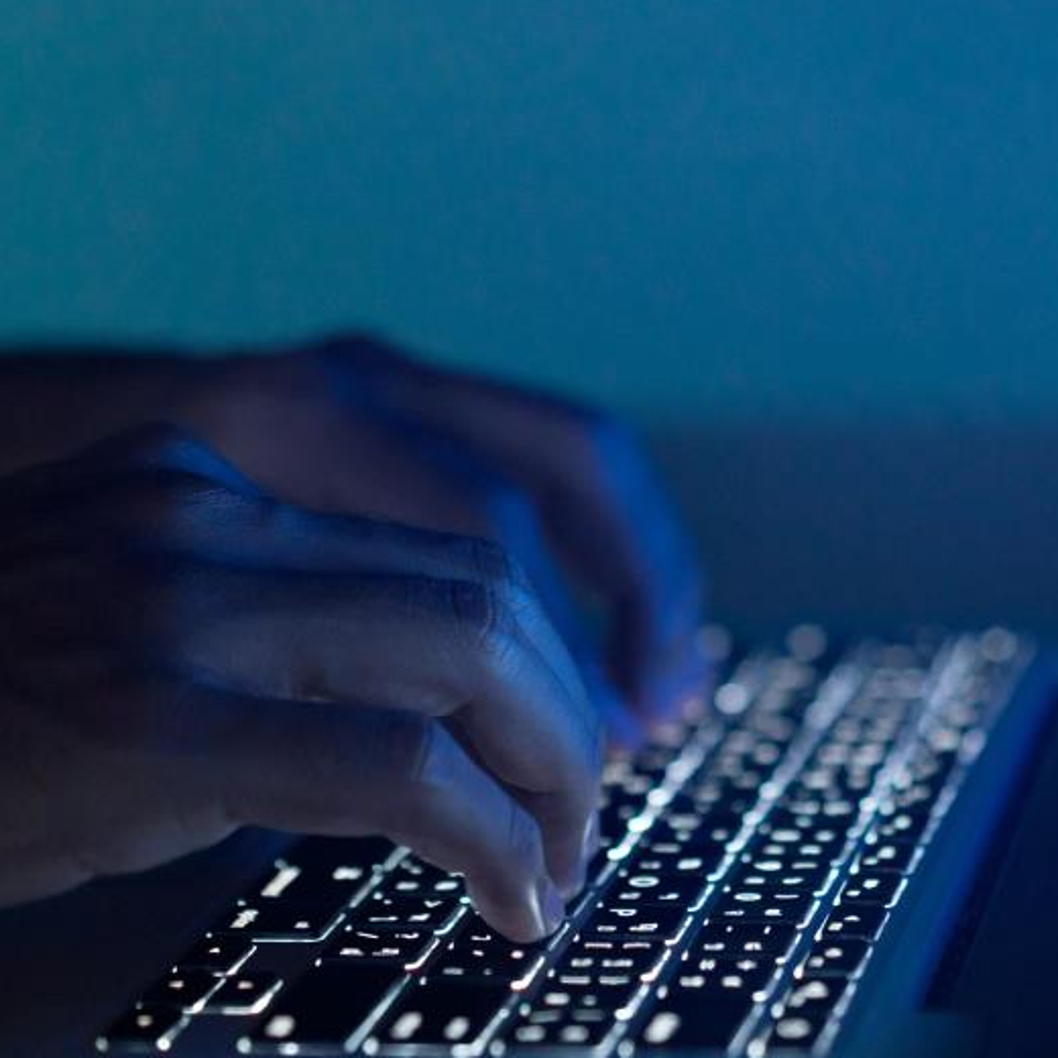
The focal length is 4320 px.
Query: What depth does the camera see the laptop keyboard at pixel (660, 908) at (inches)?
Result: 26.3
